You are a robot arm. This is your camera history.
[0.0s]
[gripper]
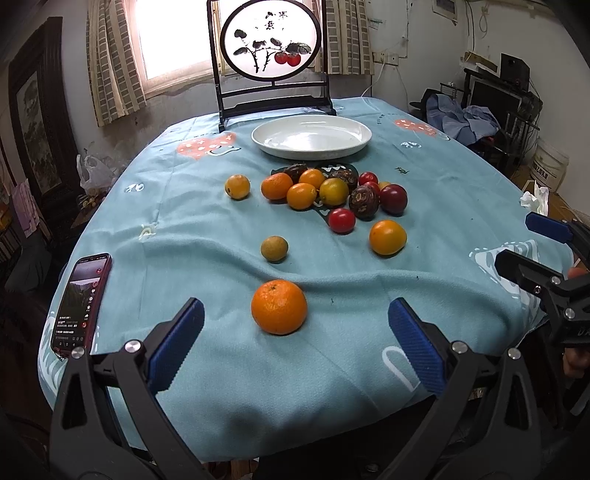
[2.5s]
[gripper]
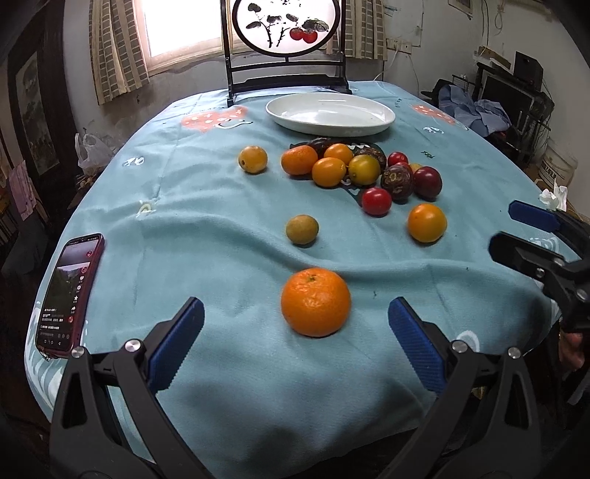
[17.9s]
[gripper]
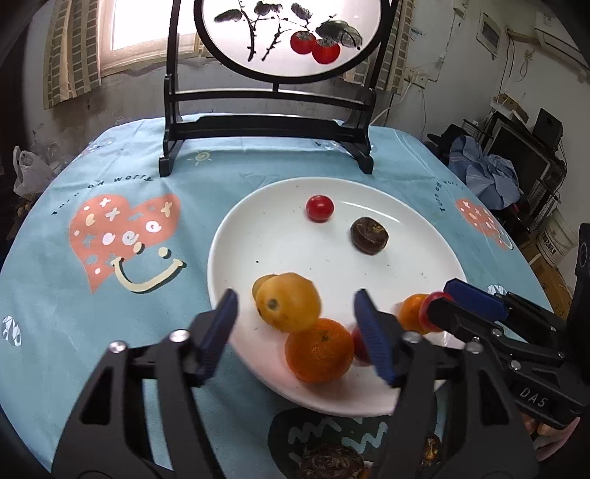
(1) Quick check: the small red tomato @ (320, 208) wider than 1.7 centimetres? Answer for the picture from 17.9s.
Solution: yes
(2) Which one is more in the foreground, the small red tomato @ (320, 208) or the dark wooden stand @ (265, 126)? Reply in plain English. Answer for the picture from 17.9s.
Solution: The small red tomato, by the look of it.
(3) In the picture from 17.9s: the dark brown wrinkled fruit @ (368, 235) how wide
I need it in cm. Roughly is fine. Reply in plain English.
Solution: Close to 4 centimetres.
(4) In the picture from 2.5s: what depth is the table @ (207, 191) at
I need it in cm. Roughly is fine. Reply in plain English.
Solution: Roughly 26 centimetres from the viewpoint.
